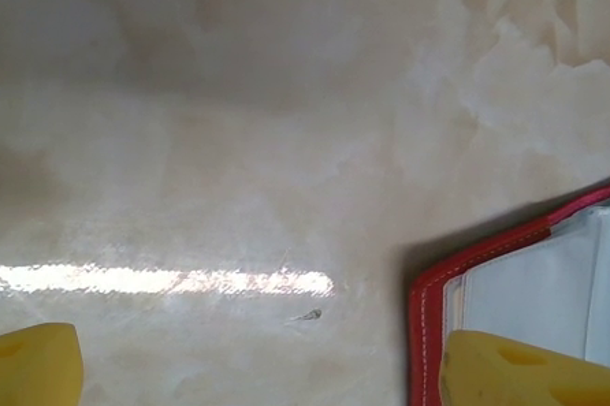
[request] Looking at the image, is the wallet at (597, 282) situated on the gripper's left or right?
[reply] right
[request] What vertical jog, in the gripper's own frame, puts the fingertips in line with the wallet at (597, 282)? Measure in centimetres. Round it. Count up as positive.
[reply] -6
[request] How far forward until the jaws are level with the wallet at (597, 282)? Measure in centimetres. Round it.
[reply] 9
